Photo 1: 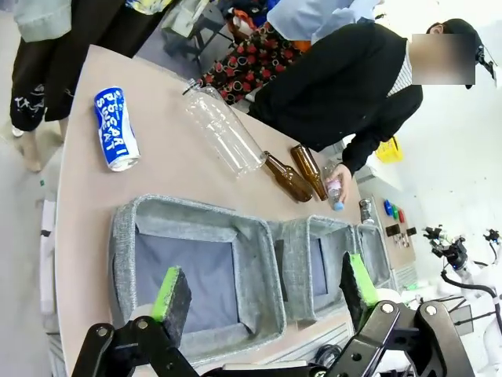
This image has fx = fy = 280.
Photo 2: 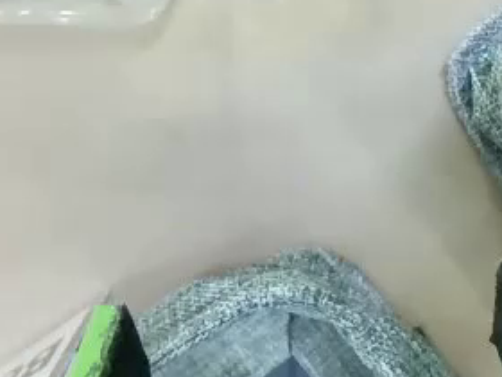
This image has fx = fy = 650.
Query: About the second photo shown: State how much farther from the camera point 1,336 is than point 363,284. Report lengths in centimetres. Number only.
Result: 8.9
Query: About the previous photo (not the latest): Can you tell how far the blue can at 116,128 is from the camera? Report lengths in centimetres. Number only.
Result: 38.6
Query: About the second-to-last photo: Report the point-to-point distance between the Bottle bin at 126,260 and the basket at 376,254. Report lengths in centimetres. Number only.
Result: 100.4
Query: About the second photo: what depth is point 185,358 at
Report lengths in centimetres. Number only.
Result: 25.4
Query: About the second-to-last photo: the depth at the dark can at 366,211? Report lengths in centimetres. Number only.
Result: 117.5
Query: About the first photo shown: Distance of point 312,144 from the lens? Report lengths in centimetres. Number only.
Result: 105.9
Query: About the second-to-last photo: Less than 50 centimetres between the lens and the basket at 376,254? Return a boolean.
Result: False
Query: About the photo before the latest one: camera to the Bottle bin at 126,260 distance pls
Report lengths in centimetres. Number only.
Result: 30.5
